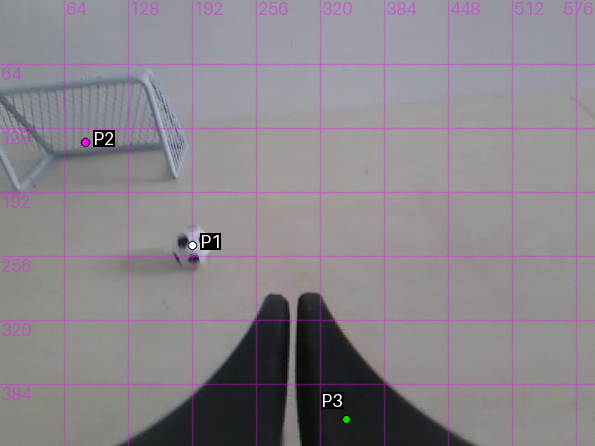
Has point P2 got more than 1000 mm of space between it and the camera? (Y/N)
N.

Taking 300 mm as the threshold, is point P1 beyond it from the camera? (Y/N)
Y.

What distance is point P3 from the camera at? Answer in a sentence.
Looking through the camera, point P3 is about 65 mm away.

